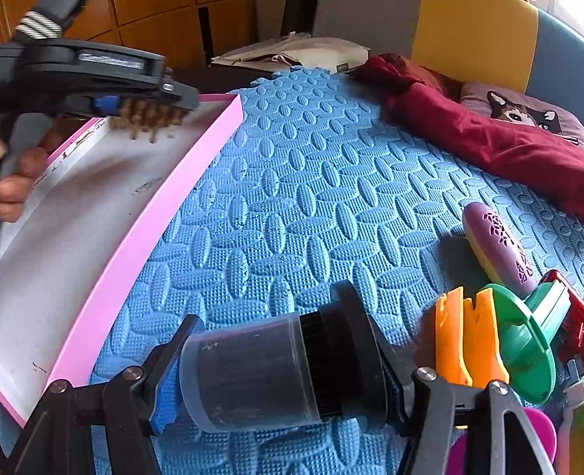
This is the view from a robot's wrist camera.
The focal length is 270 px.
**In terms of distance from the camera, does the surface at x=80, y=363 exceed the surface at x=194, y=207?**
no

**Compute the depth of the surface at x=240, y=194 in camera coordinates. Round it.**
Close to 19 cm.

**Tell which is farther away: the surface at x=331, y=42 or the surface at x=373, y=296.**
The more distant is the surface at x=331, y=42.

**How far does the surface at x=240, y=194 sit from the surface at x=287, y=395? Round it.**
Close to 15 cm.

